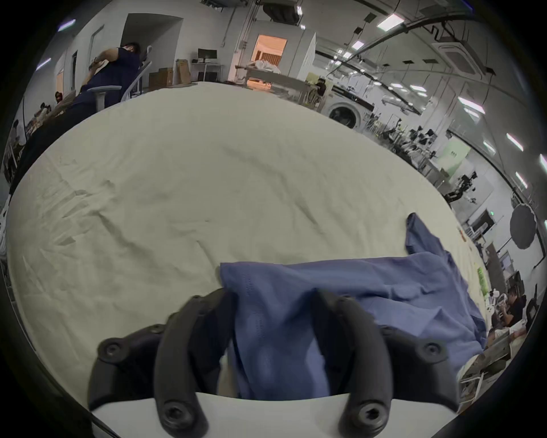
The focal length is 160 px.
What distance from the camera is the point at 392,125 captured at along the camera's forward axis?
557.0 cm

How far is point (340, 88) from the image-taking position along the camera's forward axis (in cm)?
137.4

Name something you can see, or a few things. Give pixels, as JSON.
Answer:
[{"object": "shirt", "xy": [376, 280]}]

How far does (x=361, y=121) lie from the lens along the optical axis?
159.5 cm

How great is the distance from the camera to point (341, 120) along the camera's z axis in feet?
5.615

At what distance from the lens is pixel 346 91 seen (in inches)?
54.24

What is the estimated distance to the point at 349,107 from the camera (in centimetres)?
151.0

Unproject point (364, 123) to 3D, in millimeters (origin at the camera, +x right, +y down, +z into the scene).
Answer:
(1150, -1212, 1608)

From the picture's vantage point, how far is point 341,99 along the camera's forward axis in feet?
4.797

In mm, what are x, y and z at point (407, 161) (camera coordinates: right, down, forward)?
(3907, -1682, 3458)

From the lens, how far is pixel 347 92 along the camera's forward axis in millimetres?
1385
